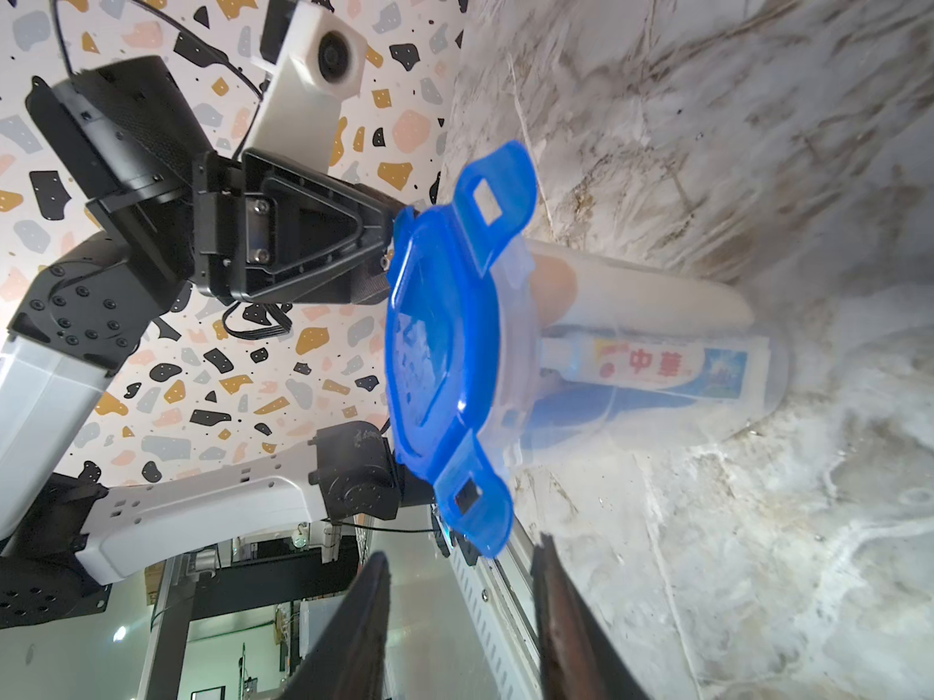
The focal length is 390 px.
If the hand keeps moving straight where it points, how far until the fingertips are level with the lid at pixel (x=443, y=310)? about 1.5 inches
Sideways, where's the lid compared to the fingertips? left by 0.2 inches
Which one, up or down in the camera frame, makes the tool point straight at the lid? up
